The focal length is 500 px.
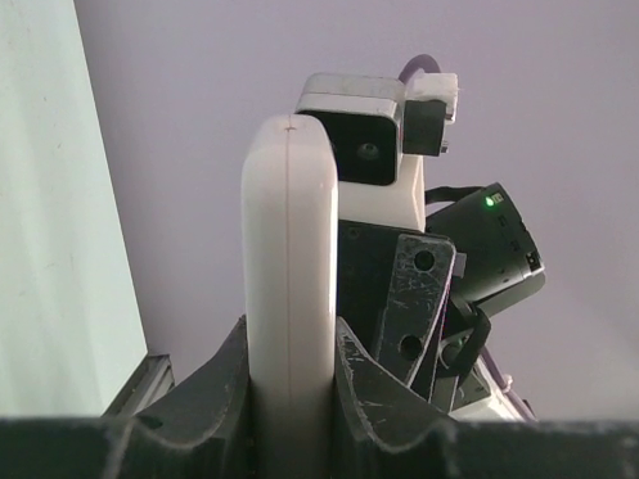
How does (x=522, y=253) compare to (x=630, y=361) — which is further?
(x=630, y=361)

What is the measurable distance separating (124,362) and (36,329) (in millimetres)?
206

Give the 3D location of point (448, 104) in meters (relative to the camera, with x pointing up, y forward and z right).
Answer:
(0.057, 0.215, 0.054)

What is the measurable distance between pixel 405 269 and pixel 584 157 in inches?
26.23

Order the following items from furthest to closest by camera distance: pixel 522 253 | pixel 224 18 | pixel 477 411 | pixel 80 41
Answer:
pixel 224 18 > pixel 80 41 > pixel 477 411 > pixel 522 253

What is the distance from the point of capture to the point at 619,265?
78.6 centimetres

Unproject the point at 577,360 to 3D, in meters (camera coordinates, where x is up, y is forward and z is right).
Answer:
(-0.194, 0.815, 0.415)

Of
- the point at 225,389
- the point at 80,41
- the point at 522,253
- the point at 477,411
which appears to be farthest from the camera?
the point at 80,41

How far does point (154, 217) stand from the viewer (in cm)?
74.6

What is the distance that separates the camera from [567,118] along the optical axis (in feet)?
2.42

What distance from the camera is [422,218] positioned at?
23.2 centimetres

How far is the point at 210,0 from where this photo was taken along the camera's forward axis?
696 mm

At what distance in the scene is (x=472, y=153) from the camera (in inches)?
29.27

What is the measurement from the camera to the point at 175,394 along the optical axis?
0.285 feet

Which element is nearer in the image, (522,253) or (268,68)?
(522,253)

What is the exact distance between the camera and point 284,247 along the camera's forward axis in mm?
95

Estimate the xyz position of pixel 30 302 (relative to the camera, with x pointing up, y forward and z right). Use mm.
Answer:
(-55, 428, -254)

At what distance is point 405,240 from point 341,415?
12.5cm

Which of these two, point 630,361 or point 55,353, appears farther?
point 630,361

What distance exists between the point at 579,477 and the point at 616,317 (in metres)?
0.90

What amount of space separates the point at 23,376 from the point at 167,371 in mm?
377

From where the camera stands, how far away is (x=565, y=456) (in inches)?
1.30

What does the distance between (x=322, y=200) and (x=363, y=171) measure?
0.420 feet
